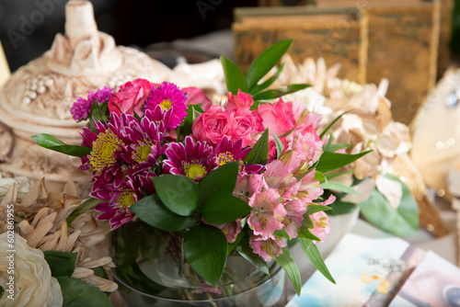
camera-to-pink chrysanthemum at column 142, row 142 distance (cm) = 73.0
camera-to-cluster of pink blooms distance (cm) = 72.6
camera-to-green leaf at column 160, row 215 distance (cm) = 72.6
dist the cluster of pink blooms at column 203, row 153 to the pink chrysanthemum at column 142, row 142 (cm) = 6.2
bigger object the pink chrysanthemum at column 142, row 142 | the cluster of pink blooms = cluster of pink blooms
